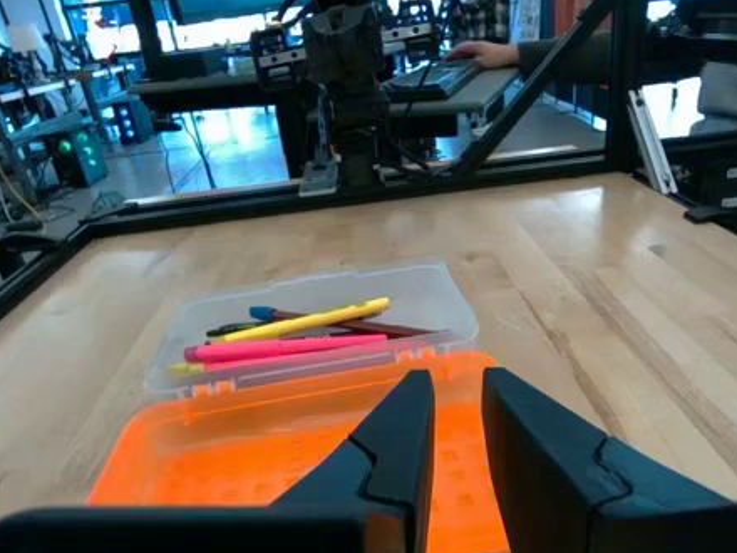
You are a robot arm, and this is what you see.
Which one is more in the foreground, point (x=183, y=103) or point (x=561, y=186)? Point (x=561, y=186)
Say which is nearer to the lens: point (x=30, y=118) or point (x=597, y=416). Point (x=597, y=416)
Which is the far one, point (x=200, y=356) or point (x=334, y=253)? Point (x=334, y=253)
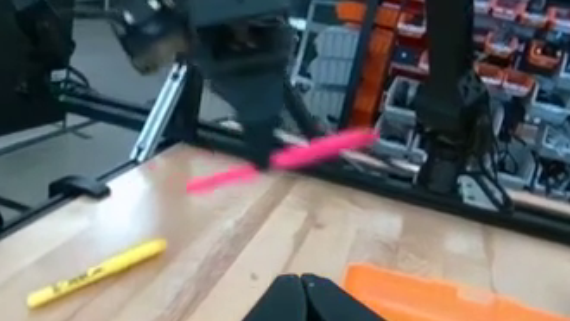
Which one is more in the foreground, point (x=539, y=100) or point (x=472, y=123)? Point (x=472, y=123)
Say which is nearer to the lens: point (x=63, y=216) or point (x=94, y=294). Point (x=94, y=294)
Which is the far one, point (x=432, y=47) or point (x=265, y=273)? Point (x=432, y=47)
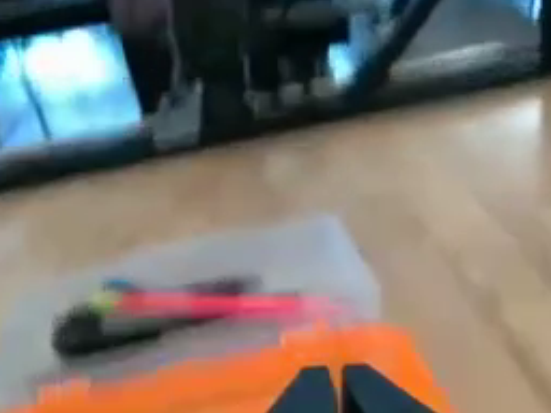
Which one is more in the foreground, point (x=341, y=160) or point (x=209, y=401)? Point (x=209, y=401)
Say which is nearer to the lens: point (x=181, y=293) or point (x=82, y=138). Point (x=181, y=293)
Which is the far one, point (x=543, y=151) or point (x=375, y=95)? Point (x=375, y=95)
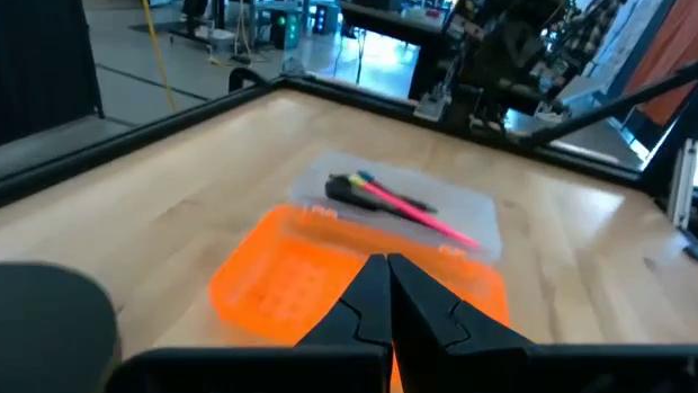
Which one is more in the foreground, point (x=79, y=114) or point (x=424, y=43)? Point (x=424, y=43)
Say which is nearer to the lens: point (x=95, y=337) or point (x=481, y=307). Point (x=95, y=337)
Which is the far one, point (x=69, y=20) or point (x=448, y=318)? Point (x=69, y=20)
